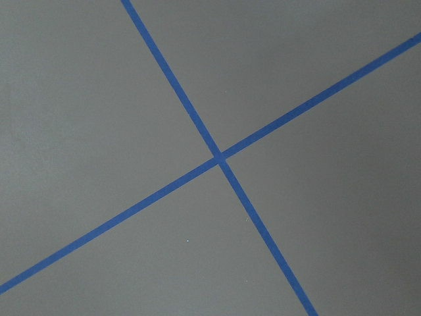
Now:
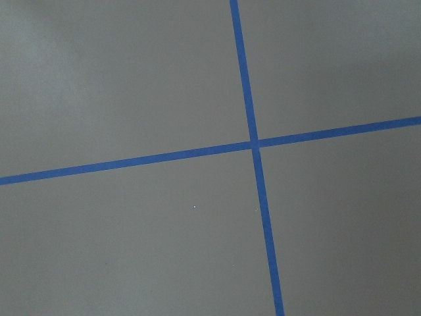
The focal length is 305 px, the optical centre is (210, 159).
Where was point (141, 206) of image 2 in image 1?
[137, 261]
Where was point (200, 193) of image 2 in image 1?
[188, 226]
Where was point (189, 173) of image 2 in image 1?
[169, 211]
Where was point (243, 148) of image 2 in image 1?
[210, 166]
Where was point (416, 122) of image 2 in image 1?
[362, 74]
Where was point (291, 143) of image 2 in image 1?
[253, 143]
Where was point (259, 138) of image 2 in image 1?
[221, 151]
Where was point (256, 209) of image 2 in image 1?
[246, 219]
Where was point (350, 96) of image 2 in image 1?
[290, 75]
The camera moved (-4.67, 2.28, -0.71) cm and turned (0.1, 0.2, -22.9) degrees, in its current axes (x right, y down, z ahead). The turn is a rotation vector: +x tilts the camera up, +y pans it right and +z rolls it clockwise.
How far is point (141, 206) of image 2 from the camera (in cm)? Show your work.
Match in image 1: (137, 261)
Lens distortion: small
Corrected for the turn = (137, 261) rotated by (-0.1, -0.2, 22.9) degrees = (102, 225)
Shift in x = 102 − 141 = -39 px
Pixels from centre = 102 − 210 = -108 px
Depth = (focal length × move right − pixels from centre × move ahead) / shift = (305 × (-4.67) − (-108) × (-0.71)) / (-39) = (-1424.35 − 76.68) / (-39) = -1501.03 / (-39) = 38.5 cm
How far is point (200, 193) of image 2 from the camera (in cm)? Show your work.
Match in image 1: (188, 226)
Lens distortion: small
Corrected for the turn = (188, 226) rotated by (-0.1, -0.2, 22.9) degrees = (162, 213)
Shift in x = 162 − 200 = -38 px
Pixels from centre = 162 − 210 = -48 px
Depth = (focal length × move right − pixels from centre × move ahead) / shift = (305 × (-4.67) − (-48) × (-0.71)) / (-38) = (-1424.35 − 34.08) / (-38) = -1458.43 / (-38) = 38.4 cm
